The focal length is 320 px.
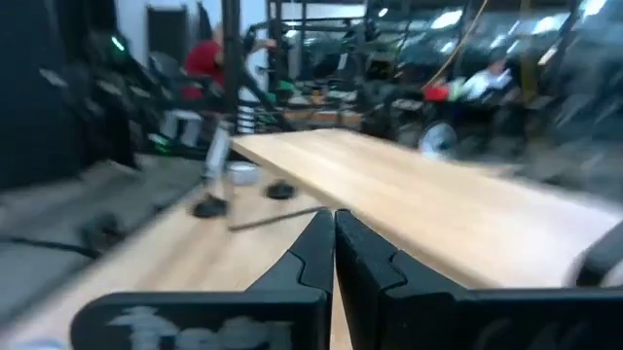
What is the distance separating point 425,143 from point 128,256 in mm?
3125

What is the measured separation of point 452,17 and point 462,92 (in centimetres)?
83.2

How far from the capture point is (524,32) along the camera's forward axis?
3.424 m

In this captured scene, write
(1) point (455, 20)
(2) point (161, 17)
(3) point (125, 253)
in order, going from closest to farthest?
1. (3) point (125, 253)
2. (2) point (161, 17)
3. (1) point (455, 20)

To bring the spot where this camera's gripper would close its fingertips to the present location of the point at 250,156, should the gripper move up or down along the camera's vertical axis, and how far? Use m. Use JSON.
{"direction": "up", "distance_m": 0.040}

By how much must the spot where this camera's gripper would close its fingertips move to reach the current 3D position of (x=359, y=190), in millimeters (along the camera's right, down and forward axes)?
(32, -5, 167)

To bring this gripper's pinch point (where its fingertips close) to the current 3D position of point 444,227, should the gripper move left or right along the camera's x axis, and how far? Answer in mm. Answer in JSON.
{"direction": "right", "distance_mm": 81}

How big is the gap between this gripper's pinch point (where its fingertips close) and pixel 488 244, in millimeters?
137

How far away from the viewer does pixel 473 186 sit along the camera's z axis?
0.300 meters

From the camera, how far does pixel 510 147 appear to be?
3.662m

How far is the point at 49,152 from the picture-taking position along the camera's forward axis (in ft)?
7.502

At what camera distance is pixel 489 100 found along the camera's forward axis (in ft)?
11.826

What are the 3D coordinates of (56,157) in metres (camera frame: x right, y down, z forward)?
(-1.864, -0.118, 2.313)

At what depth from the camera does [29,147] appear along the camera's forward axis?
223.8 centimetres

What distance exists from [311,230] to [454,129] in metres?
3.439

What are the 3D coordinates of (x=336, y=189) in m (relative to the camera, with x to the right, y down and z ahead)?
(0.023, 0.013, 0.276)

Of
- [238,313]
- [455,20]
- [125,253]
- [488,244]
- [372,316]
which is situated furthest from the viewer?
[455,20]

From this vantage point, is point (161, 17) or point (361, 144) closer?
point (361, 144)

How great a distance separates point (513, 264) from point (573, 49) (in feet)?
14.647

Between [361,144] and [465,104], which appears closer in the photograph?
[361,144]

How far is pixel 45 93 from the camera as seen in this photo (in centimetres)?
221.0

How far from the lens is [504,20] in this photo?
341.2 cm

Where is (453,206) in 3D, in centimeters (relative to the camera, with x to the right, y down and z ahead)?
(11.4, 2.6, 25.2)

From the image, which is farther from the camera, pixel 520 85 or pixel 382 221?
pixel 520 85

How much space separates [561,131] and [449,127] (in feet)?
5.364

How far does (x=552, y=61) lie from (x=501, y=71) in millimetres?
536

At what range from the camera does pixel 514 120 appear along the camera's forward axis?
3648mm
